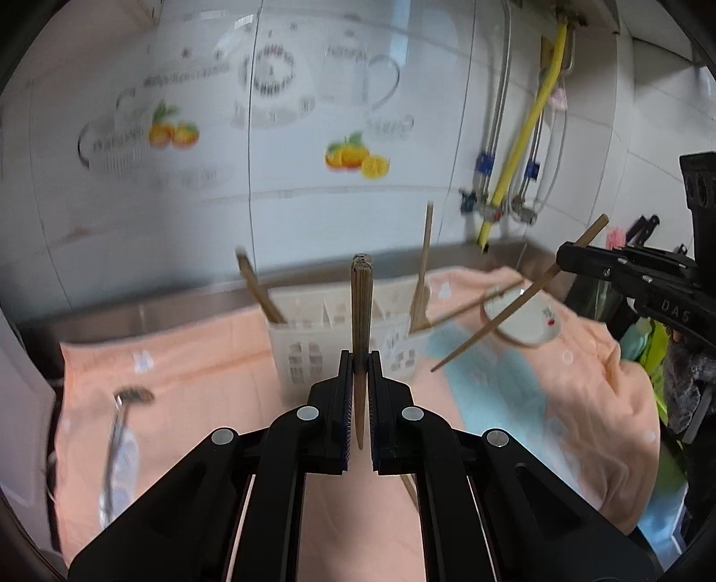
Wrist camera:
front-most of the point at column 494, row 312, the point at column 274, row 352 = the point at column 274, row 352
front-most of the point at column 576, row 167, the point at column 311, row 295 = the point at column 311, row 295
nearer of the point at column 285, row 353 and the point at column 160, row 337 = the point at column 285, row 353
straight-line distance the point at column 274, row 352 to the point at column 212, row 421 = 14.4 cm
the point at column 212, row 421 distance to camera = 28.7 cm
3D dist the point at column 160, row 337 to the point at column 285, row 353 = 21.8 cm
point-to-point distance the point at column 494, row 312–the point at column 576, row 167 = 40.6 cm
